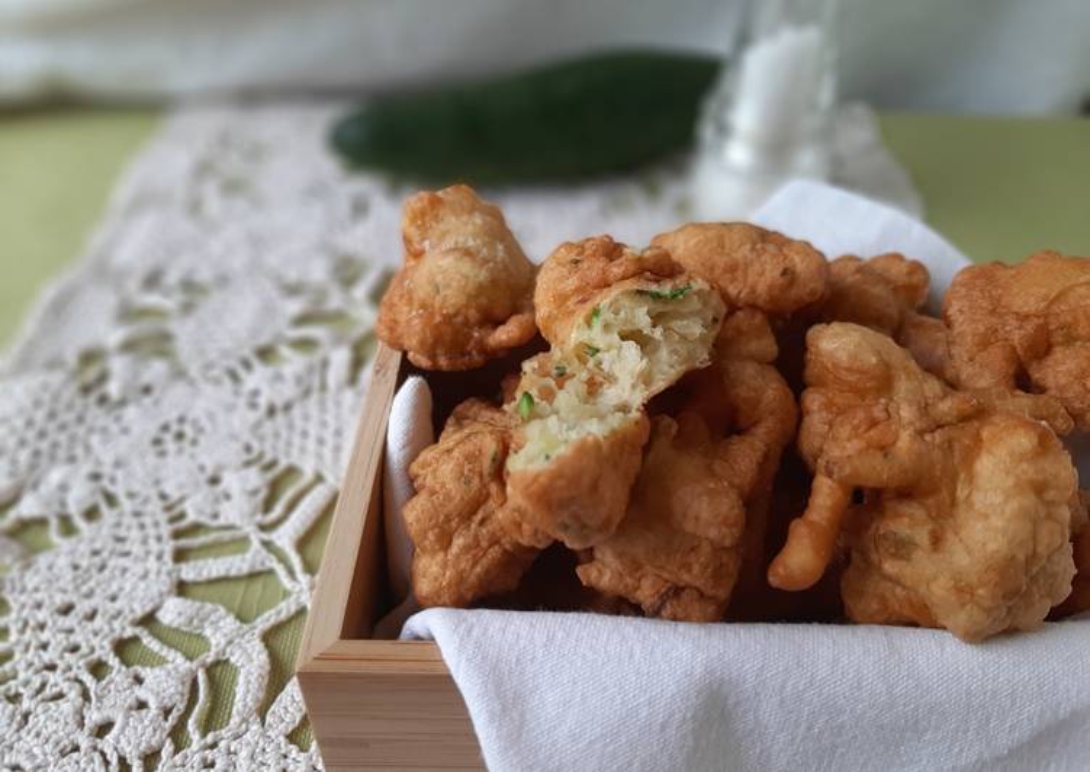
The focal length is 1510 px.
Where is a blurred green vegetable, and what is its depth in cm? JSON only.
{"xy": [534, 121], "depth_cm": 62.2}
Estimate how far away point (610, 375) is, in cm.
34.2
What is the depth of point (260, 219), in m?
0.627
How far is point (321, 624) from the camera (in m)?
0.351
